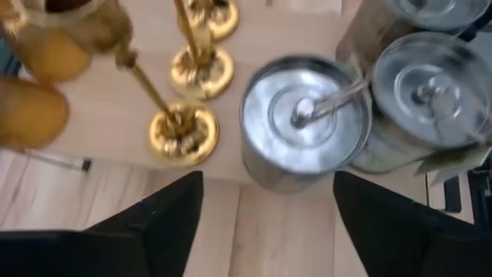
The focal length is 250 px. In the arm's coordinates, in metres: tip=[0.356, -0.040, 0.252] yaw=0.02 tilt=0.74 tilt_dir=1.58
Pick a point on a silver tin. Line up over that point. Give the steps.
Silver tin: pixel (290, 154)
Where the gripper would land: (254, 224)
Offset right in the picture ≈ 0.014 m
Offset up in the picture ≈ 0.023 m
Picture right, in the arm's axes = (cos(yaw), sin(yaw)) = (cos(0.02), sin(0.02)) = (1.000, 0.020)
Picture up, in the arm's axes = (-sin(yaw), cos(yaw)) = (-0.020, 1.000)
Move = offset right × picture right + offset up × picture up = 0.014 × (1.000, 0.020) + 0.023 × (-0.020, 1.000) = (0.014, 0.023) m
Goal = tip + move = (0.356, -0.040) + (0.014, 0.023) = (0.370, -0.017) m
Distance to move = √(0.014² + 0.023²) = 0.027 m
Lined up to begin with (within 0.02 m)? 0.027 ≥ 0.02, so no
